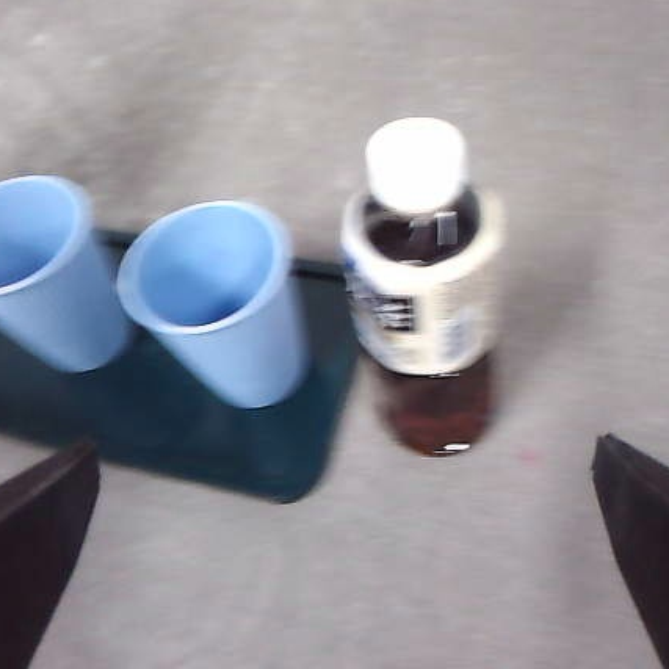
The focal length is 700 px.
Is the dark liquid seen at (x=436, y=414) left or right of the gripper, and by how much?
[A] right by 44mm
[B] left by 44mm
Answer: A
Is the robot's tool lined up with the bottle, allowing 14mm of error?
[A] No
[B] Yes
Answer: A
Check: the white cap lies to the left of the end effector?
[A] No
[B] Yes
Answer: A
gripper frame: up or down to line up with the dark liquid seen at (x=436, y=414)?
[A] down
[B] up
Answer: A
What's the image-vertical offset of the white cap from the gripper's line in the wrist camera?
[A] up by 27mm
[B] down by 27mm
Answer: A
